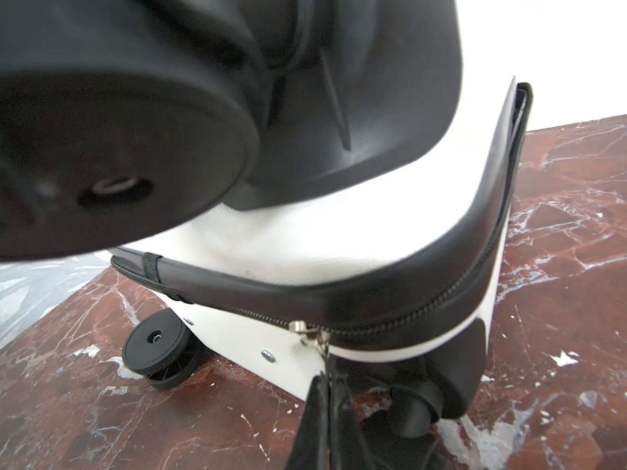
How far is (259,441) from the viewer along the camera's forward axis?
0.19 metres

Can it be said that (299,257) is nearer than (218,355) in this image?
Yes

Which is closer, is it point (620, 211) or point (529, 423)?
point (529, 423)

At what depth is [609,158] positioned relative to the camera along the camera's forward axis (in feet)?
1.00

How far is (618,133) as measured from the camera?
13.16 inches

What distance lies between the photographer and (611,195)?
0.26 meters

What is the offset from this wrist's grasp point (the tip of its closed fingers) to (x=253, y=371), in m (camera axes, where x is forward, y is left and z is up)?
(0.134, 0.054, -0.058)

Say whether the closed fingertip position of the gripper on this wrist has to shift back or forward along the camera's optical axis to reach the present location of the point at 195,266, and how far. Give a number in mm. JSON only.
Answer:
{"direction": "forward", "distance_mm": 35}

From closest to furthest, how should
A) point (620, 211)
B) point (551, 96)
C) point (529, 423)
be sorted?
point (529, 423) < point (620, 211) < point (551, 96)

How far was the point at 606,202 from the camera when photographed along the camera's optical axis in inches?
9.96

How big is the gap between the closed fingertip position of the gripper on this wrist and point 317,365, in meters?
0.05

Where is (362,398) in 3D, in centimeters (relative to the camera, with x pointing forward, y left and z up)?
(18.9, -3.6, -11.0)

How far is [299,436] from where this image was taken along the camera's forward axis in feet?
0.22

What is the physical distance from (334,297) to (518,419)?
15.4 cm

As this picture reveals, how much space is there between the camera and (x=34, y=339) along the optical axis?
0.42 meters

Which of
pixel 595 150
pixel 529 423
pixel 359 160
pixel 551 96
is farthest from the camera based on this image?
pixel 551 96

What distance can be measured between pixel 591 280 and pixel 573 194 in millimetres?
128

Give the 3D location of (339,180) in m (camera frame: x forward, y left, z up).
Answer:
(0.079, -0.008, 0.015)

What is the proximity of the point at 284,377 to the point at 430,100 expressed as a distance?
0.18 meters

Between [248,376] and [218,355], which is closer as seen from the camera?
[248,376]

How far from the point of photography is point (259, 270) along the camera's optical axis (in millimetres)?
99

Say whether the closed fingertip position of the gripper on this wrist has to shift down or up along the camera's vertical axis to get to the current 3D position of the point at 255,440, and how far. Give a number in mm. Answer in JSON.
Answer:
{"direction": "down", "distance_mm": 88}

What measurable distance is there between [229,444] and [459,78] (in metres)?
0.24

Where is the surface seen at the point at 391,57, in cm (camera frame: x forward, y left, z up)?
(6.6, -2.0, 4.2)

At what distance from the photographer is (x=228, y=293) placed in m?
0.11

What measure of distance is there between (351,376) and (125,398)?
24.6 centimetres

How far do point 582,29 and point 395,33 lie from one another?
53.4cm
